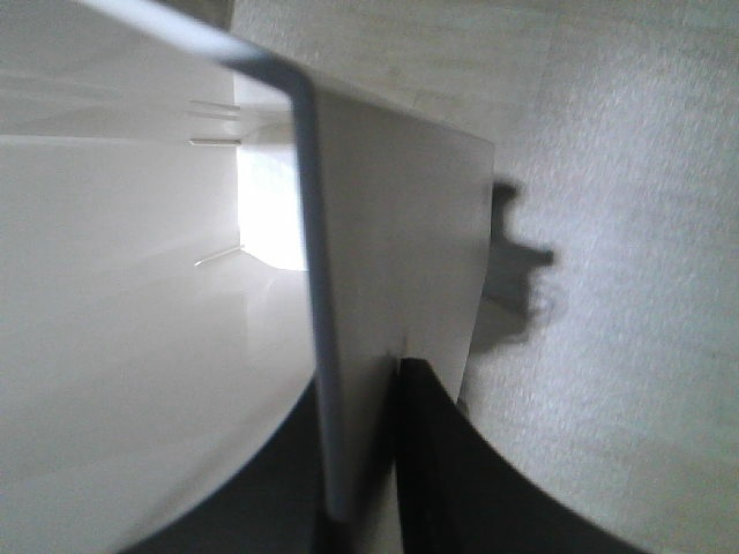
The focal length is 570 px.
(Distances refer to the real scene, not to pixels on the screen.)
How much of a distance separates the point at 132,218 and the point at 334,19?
407 mm

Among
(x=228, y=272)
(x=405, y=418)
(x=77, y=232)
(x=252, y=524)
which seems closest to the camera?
(x=252, y=524)

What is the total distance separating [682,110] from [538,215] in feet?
0.616

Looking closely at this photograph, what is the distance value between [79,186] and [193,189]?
11.6cm

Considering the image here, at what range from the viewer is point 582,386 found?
0.687 m

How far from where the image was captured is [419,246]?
0.153 meters

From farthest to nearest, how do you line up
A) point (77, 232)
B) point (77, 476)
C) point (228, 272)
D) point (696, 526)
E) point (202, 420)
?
point (696, 526), point (228, 272), point (77, 232), point (202, 420), point (77, 476)

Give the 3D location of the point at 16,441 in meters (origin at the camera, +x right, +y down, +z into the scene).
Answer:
(-0.165, 0.086, 0.270)

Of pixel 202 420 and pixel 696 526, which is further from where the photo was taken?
pixel 696 526

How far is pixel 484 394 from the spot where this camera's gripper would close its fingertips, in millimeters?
630

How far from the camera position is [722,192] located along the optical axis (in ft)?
2.083

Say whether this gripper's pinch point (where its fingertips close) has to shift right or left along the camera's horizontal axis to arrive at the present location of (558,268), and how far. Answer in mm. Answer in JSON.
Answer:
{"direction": "right", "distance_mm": 224}

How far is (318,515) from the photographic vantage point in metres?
0.067

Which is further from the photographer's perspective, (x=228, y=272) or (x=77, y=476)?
(x=228, y=272)

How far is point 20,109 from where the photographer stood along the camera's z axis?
12.44 inches

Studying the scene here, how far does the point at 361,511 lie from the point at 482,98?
0.655 meters

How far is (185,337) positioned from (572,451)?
501mm

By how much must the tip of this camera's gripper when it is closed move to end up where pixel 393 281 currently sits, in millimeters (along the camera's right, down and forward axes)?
(5, -25, 4)

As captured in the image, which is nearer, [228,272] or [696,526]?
[228,272]

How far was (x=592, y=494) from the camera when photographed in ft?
2.259

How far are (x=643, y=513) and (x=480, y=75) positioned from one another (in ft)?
1.804

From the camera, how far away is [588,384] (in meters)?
0.685

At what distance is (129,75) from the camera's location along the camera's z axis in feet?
1.170

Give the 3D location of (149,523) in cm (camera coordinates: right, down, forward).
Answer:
(-8.9, 10.8, 23.4)

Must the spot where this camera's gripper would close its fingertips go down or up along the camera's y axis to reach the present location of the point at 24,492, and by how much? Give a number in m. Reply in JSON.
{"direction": "down", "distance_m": 0.067}

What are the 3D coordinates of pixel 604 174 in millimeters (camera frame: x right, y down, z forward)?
(269, -95, 664)

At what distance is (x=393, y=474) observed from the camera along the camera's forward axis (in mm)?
120
